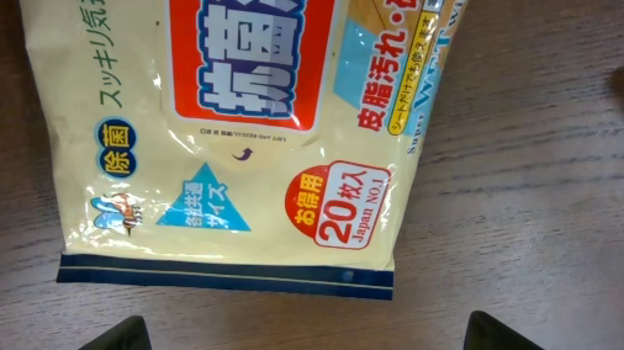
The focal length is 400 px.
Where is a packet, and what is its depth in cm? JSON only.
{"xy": [237, 83], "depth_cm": 11.6}
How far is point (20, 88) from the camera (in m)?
0.140
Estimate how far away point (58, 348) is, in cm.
20.4
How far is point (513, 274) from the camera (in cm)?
19.6
